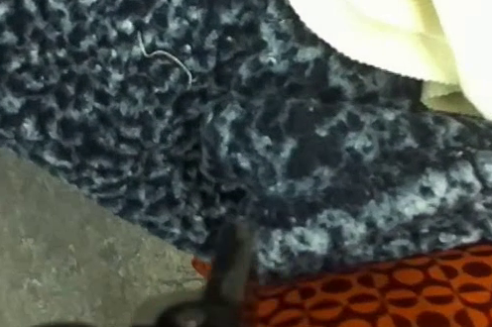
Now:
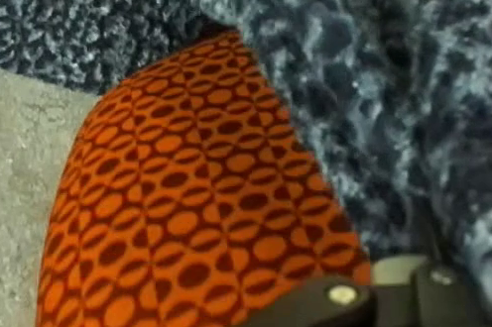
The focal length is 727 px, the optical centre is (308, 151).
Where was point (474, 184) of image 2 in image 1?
moved
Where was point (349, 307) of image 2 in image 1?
on the gripper
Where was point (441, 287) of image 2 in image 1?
on the gripper
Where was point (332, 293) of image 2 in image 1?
on the gripper
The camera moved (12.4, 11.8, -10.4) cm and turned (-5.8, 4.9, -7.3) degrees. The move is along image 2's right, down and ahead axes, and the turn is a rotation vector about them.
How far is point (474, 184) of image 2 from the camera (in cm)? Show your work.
Same point in image 1: it moved, so can't triangulate
Estimated depth: about 13.7 cm
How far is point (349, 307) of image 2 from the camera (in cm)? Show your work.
Same point in image 1: it moves with the camera, so can't triangulate
Estimated depth: about 11.7 cm
